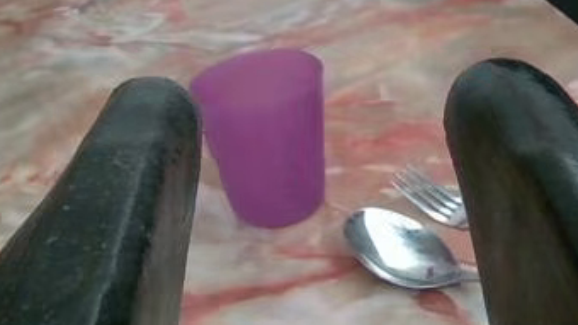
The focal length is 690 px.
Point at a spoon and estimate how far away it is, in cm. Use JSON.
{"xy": [402, 249], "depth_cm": 32.0}
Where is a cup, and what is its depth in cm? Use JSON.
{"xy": [260, 133], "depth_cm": 34.6}
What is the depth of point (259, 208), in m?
0.38
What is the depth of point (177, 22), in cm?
75.9
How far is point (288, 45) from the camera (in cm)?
64.2
